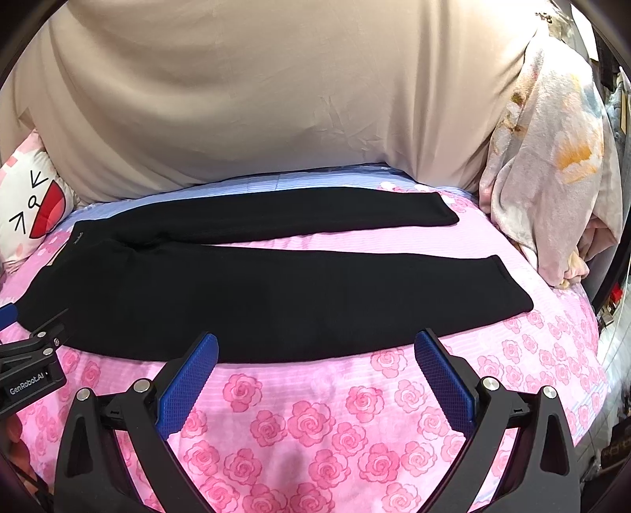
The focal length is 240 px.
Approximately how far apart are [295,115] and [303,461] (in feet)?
1.535

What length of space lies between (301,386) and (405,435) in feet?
0.323

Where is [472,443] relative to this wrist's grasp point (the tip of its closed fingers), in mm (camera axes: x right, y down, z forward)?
(40, 10, -89)

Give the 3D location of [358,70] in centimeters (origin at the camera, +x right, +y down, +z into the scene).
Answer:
(7.4, -34.1, 32.3)

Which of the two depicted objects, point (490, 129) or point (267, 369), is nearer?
point (267, 369)

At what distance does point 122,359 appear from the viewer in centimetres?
18.8

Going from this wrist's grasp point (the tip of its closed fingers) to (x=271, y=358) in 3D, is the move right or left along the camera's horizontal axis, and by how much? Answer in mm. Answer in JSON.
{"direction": "left", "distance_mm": 41}

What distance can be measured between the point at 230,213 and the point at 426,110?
0.441 metres

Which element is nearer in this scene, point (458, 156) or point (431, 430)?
point (431, 430)

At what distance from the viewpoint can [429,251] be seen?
0.343 m

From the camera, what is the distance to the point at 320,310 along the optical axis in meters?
0.247

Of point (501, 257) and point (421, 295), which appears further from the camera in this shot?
point (501, 257)

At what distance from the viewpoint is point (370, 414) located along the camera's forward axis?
167 mm

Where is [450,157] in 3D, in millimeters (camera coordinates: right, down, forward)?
(318, -253, 472)

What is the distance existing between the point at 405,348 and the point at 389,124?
433 mm

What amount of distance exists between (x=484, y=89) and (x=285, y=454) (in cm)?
68.9

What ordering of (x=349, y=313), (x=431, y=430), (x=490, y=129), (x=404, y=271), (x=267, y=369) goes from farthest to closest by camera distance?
(x=490, y=129) > (x=404, y=271) > (x=349, y=313) > (x=267, y=369) > (x=431, y=430)

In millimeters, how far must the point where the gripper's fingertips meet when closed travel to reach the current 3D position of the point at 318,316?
112

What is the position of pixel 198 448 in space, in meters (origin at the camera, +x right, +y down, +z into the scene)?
(-0.094, 0.147, 0.135)

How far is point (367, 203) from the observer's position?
1.341 ft

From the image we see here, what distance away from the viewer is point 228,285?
25.6cm

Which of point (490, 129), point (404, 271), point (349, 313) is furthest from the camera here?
point (490, 129)

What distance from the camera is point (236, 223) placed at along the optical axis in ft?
1.028

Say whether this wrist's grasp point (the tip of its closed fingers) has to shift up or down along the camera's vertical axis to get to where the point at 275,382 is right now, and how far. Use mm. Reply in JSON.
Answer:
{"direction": "down", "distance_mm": 66}

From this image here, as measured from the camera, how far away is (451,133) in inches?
16.89

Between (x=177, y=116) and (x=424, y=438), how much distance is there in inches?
20.93

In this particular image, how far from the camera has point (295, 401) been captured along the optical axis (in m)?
0.178
